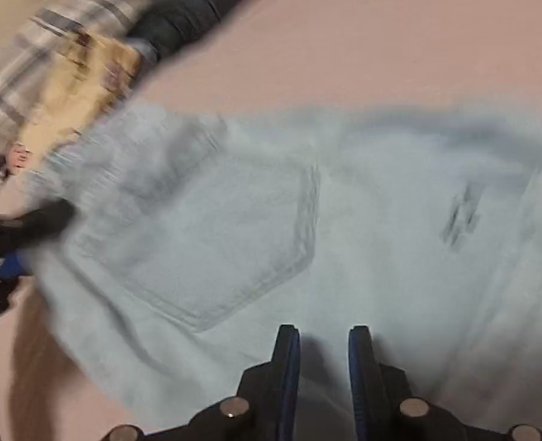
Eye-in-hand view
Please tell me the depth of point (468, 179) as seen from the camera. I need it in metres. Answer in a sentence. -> The distance from the camera to point (468, 179) is 0.123 m.
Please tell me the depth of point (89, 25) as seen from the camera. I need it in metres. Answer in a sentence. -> The distance from the camera to point (89, 25) is 0.546 m.
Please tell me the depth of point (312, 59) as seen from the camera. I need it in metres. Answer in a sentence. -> The distance from the camera to point (312, 59) is 0.274 m.
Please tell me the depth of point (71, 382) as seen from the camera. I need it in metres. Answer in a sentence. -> The distance from the camera to point (71, 382) is 0.175 m.
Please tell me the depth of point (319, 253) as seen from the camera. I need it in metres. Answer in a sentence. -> The distance from the camera to point (319, 253) is 0.140 m.
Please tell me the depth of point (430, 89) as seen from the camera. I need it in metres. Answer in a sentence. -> The distance from the camera to point (430, 89) is 0.193 m.
